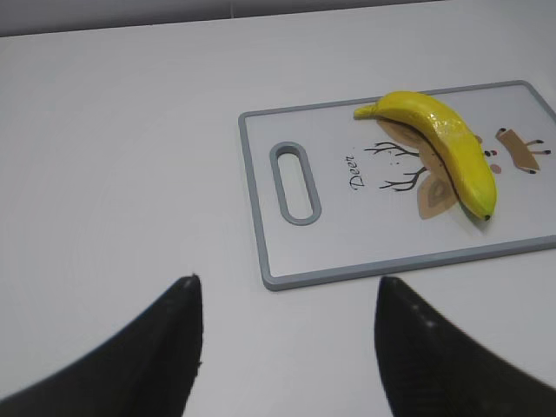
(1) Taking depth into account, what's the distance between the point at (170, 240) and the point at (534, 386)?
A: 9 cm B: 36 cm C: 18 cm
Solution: B
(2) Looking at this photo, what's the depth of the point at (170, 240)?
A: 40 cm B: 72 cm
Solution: A
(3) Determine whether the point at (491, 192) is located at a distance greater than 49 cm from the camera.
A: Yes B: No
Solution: B
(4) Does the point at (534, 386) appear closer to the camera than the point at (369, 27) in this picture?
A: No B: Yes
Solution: B
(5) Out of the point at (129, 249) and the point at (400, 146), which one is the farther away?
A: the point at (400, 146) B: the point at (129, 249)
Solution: A
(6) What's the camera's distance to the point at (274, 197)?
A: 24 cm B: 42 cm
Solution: B
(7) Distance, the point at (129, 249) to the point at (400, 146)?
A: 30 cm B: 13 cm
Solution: A
